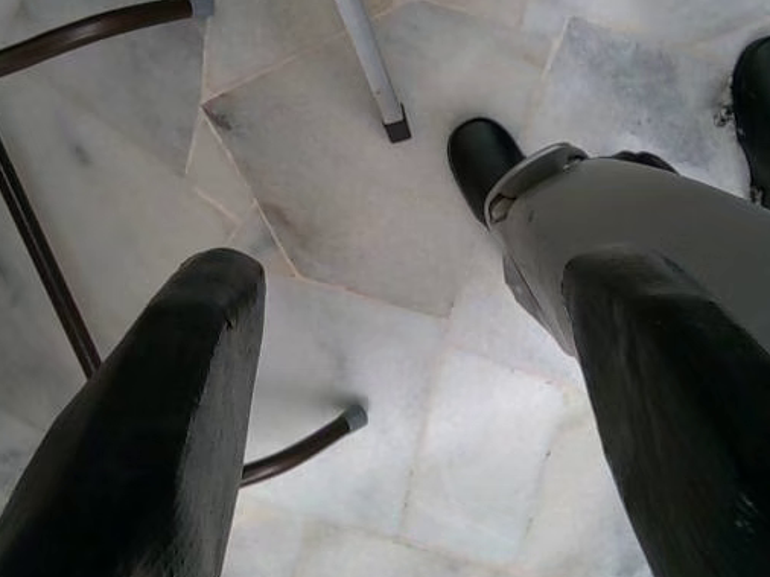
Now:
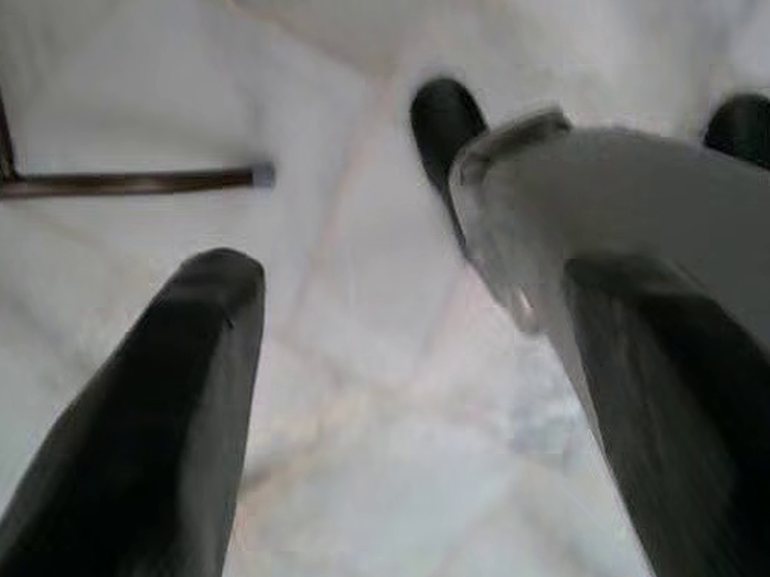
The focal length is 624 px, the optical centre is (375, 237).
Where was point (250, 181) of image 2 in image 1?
[348, 428]
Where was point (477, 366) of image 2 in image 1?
[576, 536]
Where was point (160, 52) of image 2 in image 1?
hidden
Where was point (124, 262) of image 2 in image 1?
[247, 500]
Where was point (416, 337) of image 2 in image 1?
[517, 521]
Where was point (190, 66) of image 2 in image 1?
[273, 333]
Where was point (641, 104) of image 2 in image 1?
hidden
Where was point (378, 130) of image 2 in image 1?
[450, 358]
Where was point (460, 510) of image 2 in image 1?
out of view
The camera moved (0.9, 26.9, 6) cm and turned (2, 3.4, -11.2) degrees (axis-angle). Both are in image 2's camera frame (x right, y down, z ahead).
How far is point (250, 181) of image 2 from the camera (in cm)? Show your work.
Match in image 1: (348, 428)
Lens distortion: small
Without the rotation = (348, 428) rotated by (-2, -3.4, 11.2) degrees = (271, 440)
Parallax in y = 440 - 181 = 259 px
Pixels from centre = 440 - 237 = 203 px
Depth = (focal length · move down - pixels from centre · move ahead) / parallax = (624 · 26.9 - 203 · 6) / 259 = (16785.6 - 1218) / 259 = 15567.6 / 259 = 60.1 cm
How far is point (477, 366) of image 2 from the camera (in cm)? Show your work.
Match in image 1: (576, 536)
Lens distortion: small
Without the rotation = (576, 536) rotated by (-2, -3.4, 11.2) degrees = (476, 589)
Parallax in y = 589 - 366 = 223 px
Pixels from centre = 589 - 237 = 352 px
Depth = (focal length · move down - pixels from centre · move ahead) / parallax = (624 · 26.9 - 352 · 6) / 223 = (16785.6 - 2112) / 223 = 14673.6 / 223 = 65.8 cm
